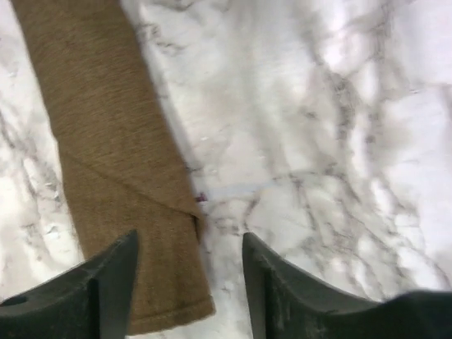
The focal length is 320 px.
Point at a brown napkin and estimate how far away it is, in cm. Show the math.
Position in the image: (126, 183)
Endpoints: (63, 172), (171, 138)
Span in the image = sqrt((171 - 63)^2 + (172 - 138)^2) = 113 px
Real span: about 7.2 cm
Depth = focal length * real span / span in the image = 320 * 7.2 / 113 = 20.4 cm
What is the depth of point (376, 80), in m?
0.183
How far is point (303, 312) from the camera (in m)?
0.060
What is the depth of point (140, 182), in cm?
18.5
